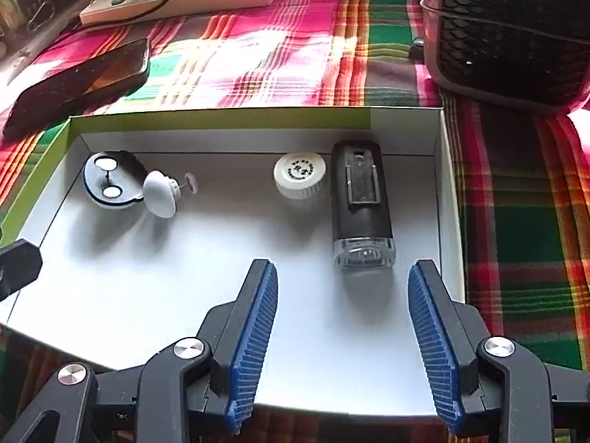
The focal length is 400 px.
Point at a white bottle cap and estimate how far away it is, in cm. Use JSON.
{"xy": [300, 175], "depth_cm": 19.8}
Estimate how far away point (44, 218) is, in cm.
20.3
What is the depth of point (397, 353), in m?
0.154
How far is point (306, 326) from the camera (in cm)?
16.6
